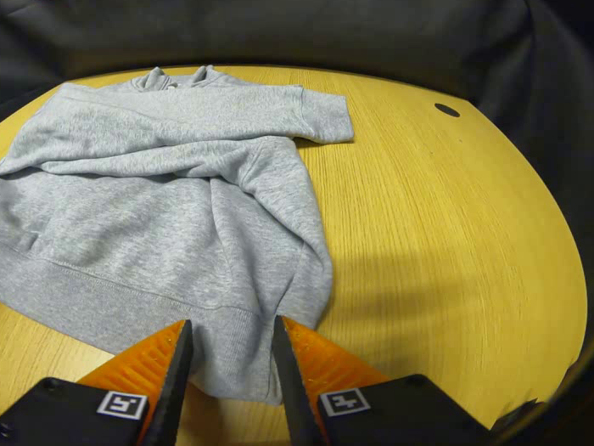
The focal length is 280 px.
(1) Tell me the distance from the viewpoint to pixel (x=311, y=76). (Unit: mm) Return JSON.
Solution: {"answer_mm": 454}
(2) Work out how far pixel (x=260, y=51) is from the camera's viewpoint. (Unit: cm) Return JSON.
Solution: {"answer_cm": 46.4}
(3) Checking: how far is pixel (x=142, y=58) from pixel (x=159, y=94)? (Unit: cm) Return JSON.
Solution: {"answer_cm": 32.7}
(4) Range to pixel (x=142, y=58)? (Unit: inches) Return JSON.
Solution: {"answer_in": 17.4}
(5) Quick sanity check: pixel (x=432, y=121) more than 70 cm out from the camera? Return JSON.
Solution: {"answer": false}
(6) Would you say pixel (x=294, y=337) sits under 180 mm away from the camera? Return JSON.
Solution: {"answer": true}
